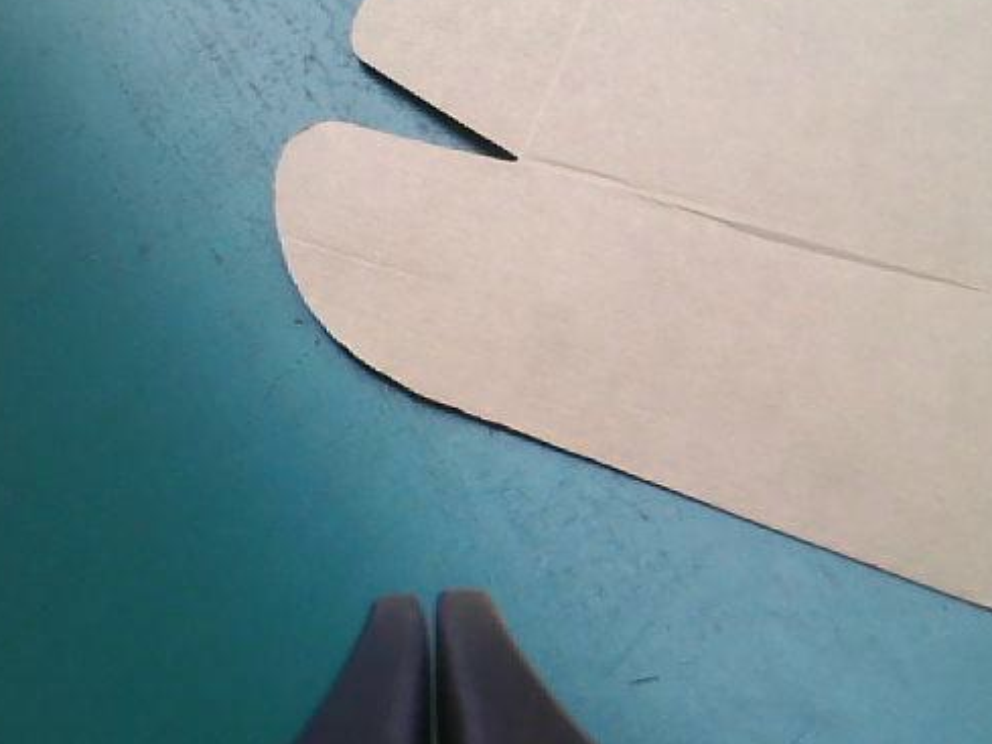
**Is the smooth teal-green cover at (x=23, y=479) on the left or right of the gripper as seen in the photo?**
left

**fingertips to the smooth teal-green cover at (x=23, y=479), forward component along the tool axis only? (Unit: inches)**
approximately 10.1 in

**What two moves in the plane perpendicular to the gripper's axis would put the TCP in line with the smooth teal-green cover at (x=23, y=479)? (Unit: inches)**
6.0 in left, then 3.7 in down

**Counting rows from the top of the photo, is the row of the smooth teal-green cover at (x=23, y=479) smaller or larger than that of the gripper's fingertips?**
smaller

